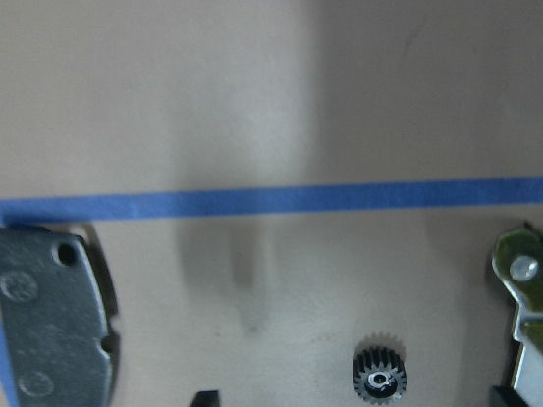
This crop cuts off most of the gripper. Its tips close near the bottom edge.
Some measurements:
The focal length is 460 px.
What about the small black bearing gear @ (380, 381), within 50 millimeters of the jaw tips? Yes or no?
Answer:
Yes
